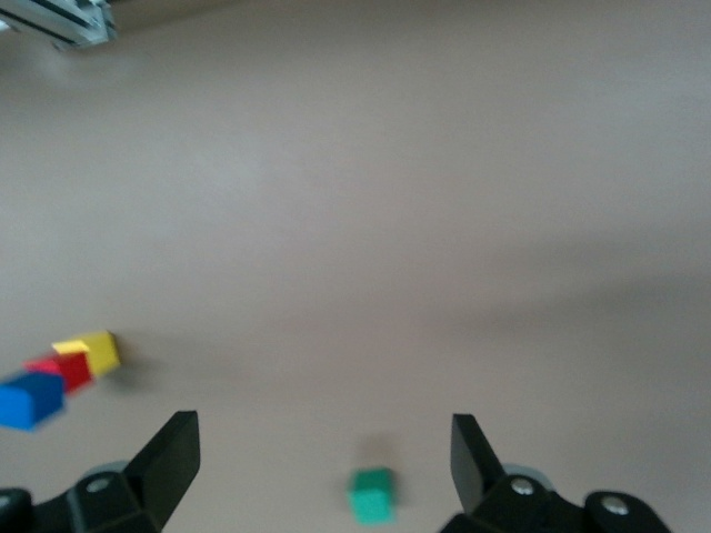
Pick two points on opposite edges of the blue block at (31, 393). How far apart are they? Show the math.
True span ≈ 6.8 cm
Endpoints: (31, 372), (31, 430)
Span in pixels = 430 - 372 = 58 px
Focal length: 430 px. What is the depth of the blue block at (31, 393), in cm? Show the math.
Depth = focal length × true span / span in pixels = 430 × 6.8 / 58 = 50.4 cm
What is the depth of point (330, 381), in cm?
58.8
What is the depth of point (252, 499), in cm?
63.9
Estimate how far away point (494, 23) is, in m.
0.484
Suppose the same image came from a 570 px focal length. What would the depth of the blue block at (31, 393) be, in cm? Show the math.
Depth = focal length × true span / span in pixels = 570 × 6.8 / 58 = 66.8 cm
